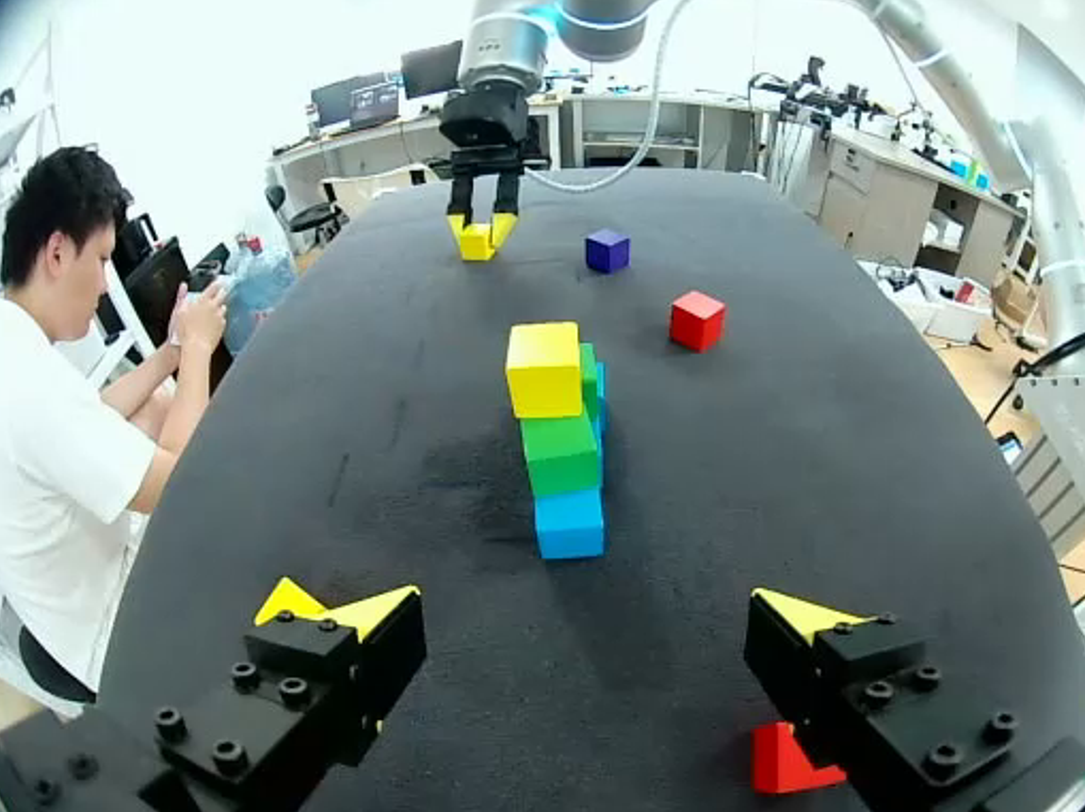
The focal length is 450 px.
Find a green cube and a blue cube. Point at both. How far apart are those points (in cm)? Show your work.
Green cube: pixel (559, 444), depth ≈ 19.4 cm
Blue cube: pixel (570, 518), depth ≈ 20.2 cm
Offset in the image plane ≈ 3.5 cm
Depth offset = 20.2 − 19.4 = 0.8 cm
Straight-line distance = √(offset in the image plane² + depth offset²) = √(3.5² + 0.8²) = 3.6 cm
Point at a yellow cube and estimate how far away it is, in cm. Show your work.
Pixel: (546, 348)
Edges: (543, 325), (543, 416)
Apparent span = 416 − 325 = 91 px
True span ≈ 4.1 cm
Depth = focal length × true span / apparent span = 450 × 4.1 / 91 = 20.3 cm
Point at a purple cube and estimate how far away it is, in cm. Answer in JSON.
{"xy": [608, 250], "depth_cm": 39.1}
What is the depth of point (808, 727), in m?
0.065
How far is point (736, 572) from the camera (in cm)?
21.0
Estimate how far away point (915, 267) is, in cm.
171.5
